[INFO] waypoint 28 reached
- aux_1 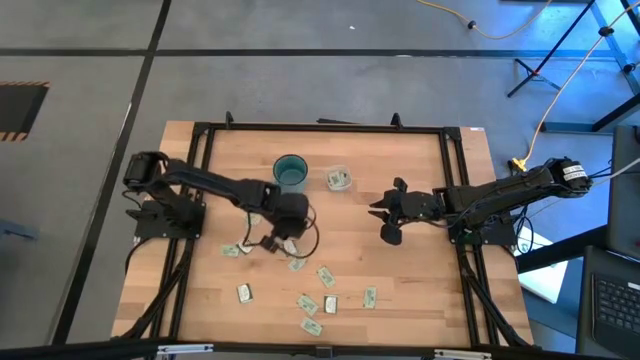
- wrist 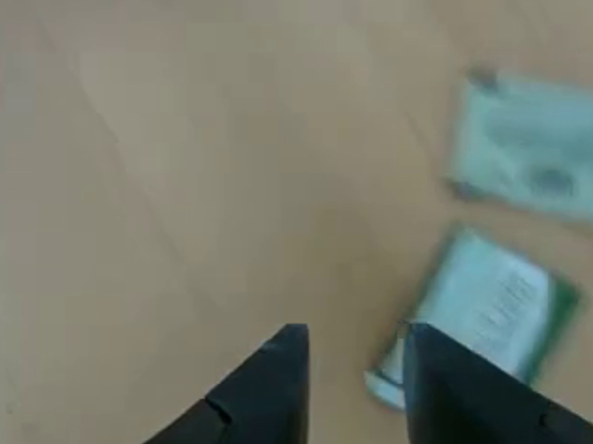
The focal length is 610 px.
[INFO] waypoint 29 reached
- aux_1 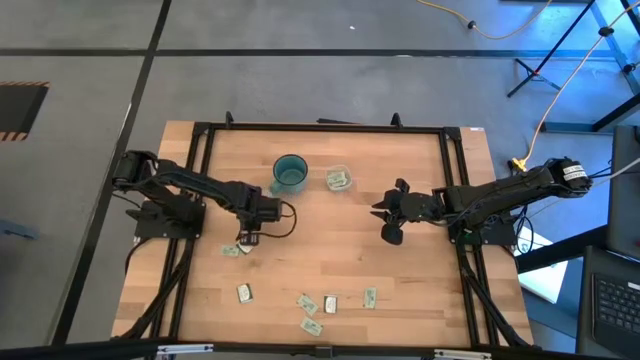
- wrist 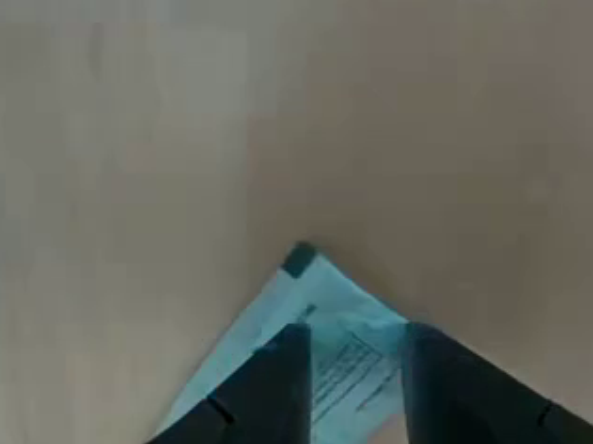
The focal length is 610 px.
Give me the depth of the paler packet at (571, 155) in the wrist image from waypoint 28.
around 5.0 inches
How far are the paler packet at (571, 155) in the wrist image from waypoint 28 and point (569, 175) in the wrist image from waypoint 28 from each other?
around 0.2 inches
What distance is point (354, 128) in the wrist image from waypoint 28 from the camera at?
around 5.1 inches
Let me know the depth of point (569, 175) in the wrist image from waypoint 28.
around 4.9 inches
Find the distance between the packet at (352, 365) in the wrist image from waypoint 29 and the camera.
around 4.5 inches
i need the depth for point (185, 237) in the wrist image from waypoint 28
around 5.3 inches
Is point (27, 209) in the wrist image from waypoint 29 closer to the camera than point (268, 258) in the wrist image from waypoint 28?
yep
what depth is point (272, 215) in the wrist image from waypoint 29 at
around 4.3 inches
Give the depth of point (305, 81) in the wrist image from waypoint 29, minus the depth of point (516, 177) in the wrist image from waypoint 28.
-0.9 inches
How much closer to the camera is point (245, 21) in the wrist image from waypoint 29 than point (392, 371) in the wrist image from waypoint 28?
1.0 inches
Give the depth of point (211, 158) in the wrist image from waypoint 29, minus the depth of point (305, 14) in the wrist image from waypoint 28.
-1.1 inches
